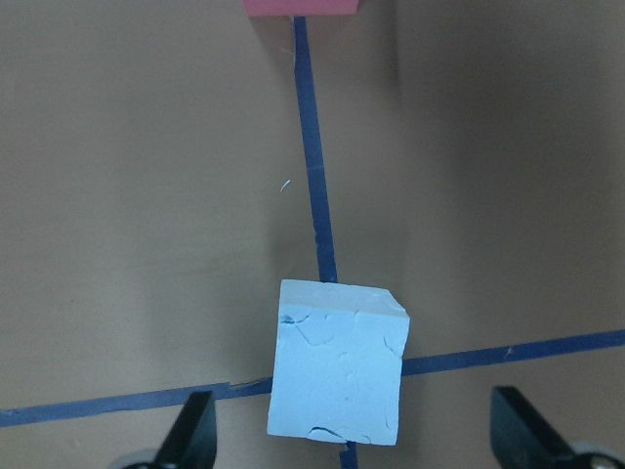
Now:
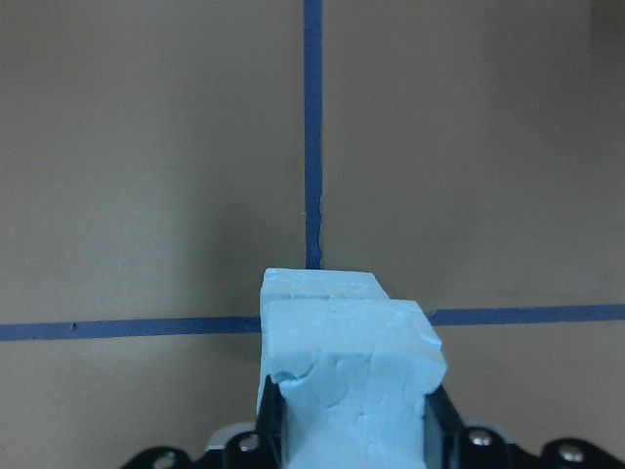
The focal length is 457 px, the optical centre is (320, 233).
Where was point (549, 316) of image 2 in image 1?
out of view
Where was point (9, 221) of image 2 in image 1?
[447, 245]
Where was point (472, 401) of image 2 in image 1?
out of view
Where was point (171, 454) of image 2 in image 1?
on the gripper
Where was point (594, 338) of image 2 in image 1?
out of view
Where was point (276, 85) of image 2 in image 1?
out of view
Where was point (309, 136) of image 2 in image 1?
out of view
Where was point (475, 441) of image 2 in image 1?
on the gripper
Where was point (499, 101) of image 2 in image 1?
out of view
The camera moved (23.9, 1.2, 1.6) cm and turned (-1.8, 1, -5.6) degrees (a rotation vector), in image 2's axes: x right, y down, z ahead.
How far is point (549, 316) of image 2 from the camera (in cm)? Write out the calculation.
Match in image 1: out of view, so can't triangulate
Estimated depth ≈ 26.9 cm
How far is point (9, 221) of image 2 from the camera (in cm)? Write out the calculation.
Match in image 1: (447, 245)
Lens distortion: small
Without the rotation = (447, 245) rotated by (1.8, -1, 5.6) degrees = (437, 243)
Disparity in x = 437 − 9 = 428 px
Pixels from centre = 437 − 320 = 117 px
Depth = (focal length × move right − pixels from centre × move ahead) ÷ disparity = (457 × 23.9 − 117 × 1.6) ÷ 428 = (10922.3 − 187.2) ÷ 428 = 10735.1 ÷ 428 = 25.1 cm
